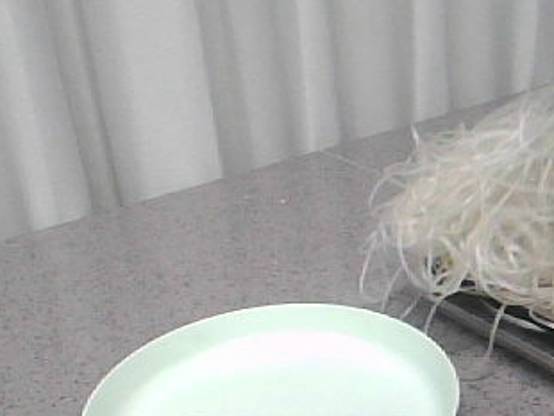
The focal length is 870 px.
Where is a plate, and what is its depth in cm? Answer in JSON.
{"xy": [288, 366], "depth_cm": 48.6}
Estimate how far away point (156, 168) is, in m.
0.800
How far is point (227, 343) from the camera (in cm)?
50.7
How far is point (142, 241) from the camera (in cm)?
69.9
